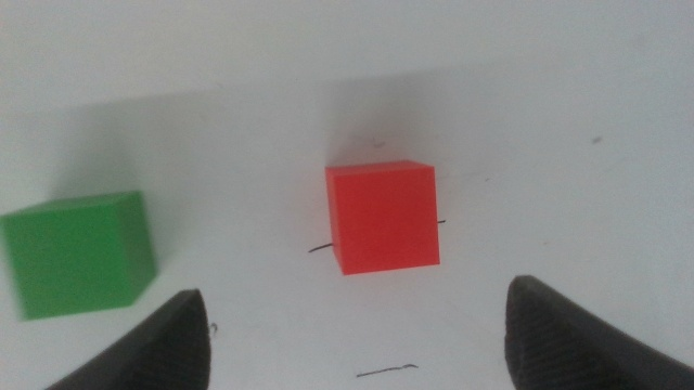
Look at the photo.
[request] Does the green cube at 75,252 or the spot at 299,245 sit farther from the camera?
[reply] the spot at 299,245
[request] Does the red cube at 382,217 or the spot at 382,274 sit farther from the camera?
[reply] the spot at 382,274
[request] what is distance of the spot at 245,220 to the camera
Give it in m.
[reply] approx. 0.269 meters
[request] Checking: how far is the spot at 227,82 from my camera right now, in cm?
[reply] approx. 25.9 centimeters
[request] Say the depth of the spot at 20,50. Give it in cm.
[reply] approx. 24.4 centimeters
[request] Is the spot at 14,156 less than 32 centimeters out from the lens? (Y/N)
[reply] Y
